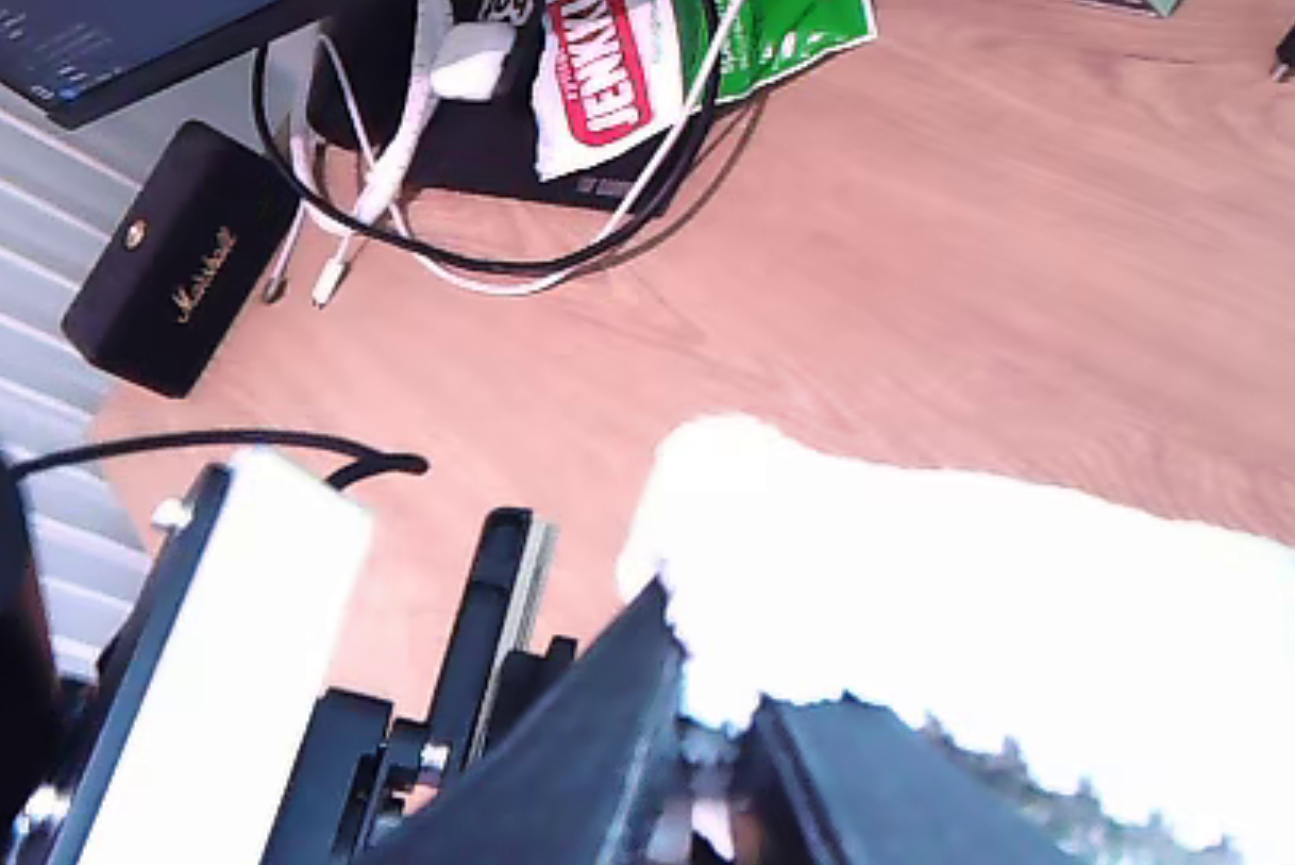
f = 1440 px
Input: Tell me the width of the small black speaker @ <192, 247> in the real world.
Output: 8.9 cm
